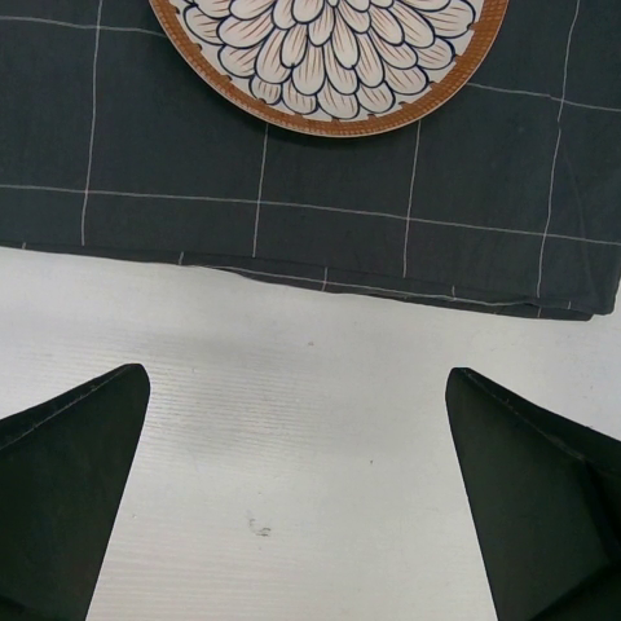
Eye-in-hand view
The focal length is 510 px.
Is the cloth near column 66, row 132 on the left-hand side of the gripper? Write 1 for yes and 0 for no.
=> 1
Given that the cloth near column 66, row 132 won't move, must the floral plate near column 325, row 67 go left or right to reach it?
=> left
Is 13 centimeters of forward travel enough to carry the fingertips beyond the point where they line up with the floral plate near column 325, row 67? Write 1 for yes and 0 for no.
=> 0
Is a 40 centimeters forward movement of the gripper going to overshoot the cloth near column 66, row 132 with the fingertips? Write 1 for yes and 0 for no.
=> 1
